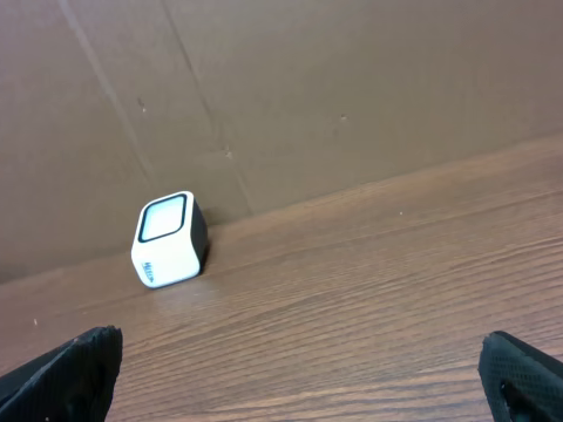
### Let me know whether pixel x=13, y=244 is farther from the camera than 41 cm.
yes

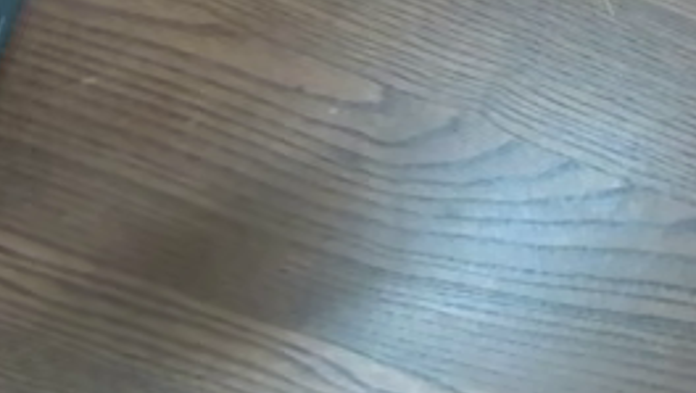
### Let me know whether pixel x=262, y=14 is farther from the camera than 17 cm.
yes

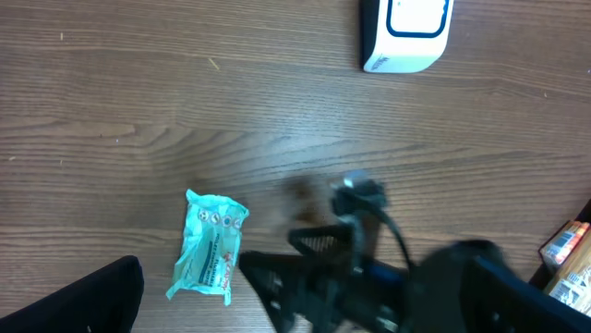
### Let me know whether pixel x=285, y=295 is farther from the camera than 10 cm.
yes

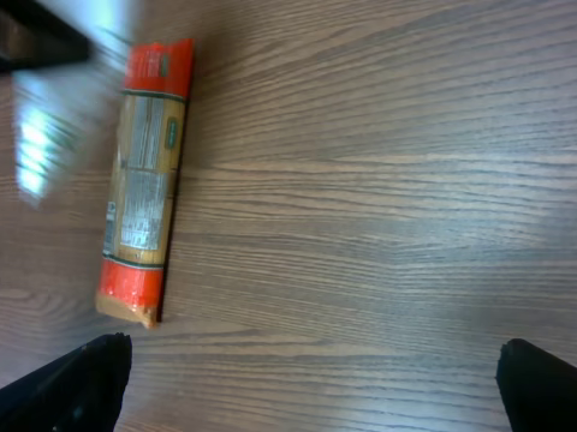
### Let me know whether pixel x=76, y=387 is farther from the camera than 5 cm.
yes

